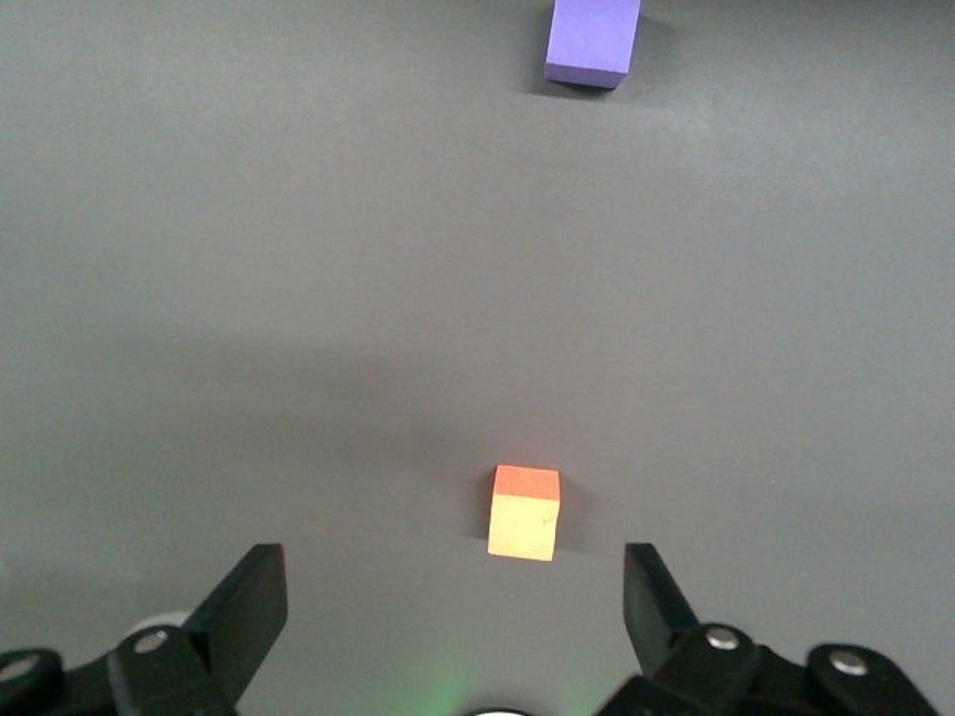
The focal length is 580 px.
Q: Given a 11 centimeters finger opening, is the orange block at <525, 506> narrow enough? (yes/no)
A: Yes.
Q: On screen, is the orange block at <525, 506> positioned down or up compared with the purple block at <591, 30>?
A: down
